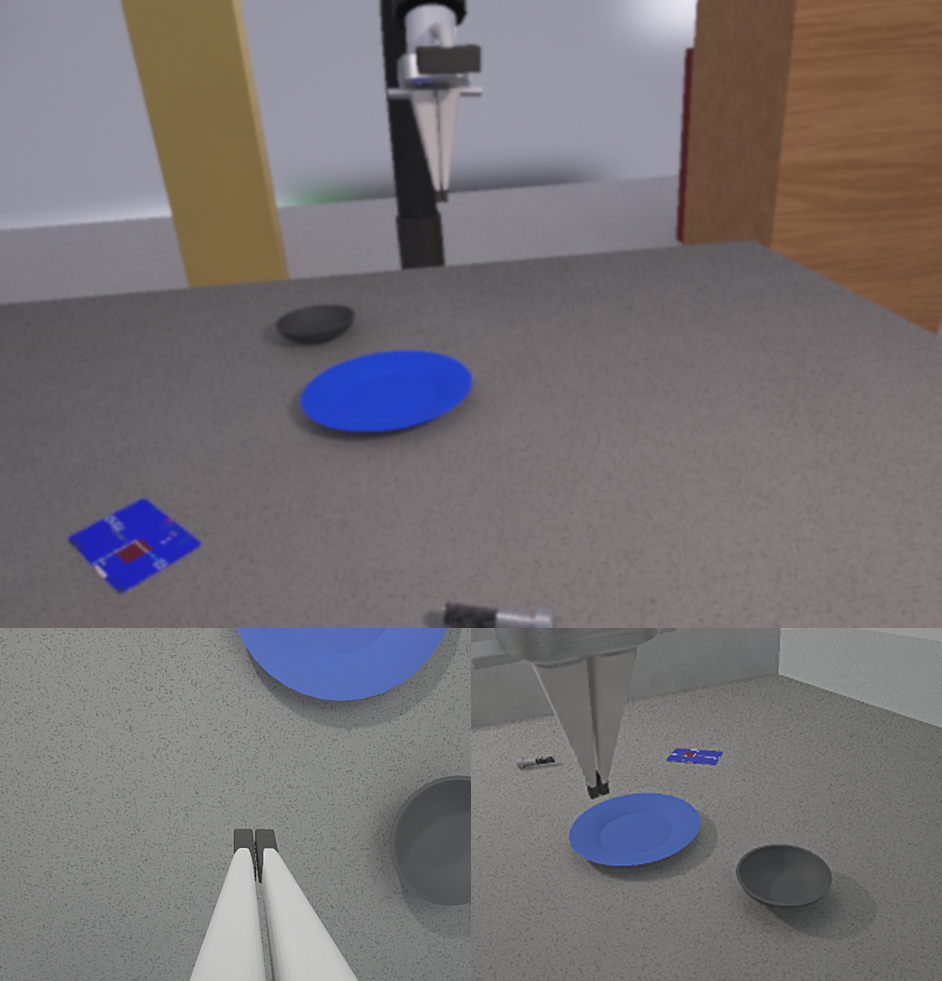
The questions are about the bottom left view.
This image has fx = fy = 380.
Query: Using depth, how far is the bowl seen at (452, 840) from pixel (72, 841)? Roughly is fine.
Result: 28 cm
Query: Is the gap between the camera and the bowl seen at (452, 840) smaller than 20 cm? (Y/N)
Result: N
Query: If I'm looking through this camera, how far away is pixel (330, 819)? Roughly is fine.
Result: 28 cm
